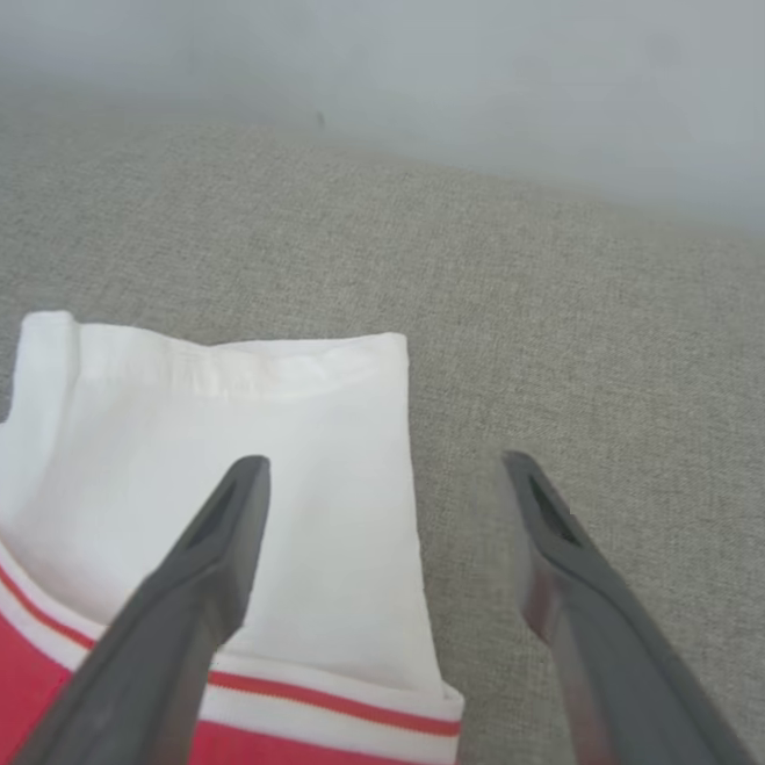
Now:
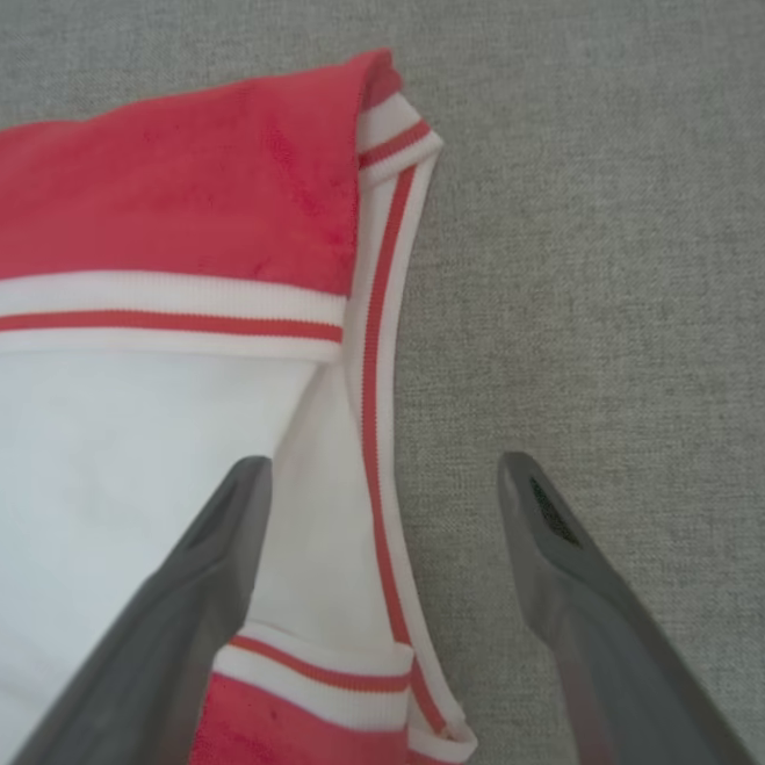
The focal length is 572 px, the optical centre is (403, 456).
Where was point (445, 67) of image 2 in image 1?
[476, 761]
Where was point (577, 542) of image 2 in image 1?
on the gripper
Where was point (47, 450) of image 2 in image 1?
out of view
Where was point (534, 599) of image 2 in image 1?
on the gripper
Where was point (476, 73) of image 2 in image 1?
out of view
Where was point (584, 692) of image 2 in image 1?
on the gripper
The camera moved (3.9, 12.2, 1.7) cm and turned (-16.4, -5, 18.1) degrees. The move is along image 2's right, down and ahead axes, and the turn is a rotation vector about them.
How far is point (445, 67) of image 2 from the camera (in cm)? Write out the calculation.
Match in image 1: (476, 761)
Lens distortion: small
Corrected for the turn = (476, 761) rotated by (16.4, 5, -18.1) degrees = (578, 539)
Shift in y = 539 − 67 = 472 px
Pixels from centre = 539 − 456 = 83 px
Depth = (focal length × move down − pixels from centre × move ahead) / shift = (572 × 12.2 − 83 × 1.7) / 472 = (6978.4 − 141.1) / 472 = 6837.3 / 472 = 14.5 cm
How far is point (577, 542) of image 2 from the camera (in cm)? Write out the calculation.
Match in image 1: it moves with the camera, so can't triangulate
Depth ≈ 8.9 cm
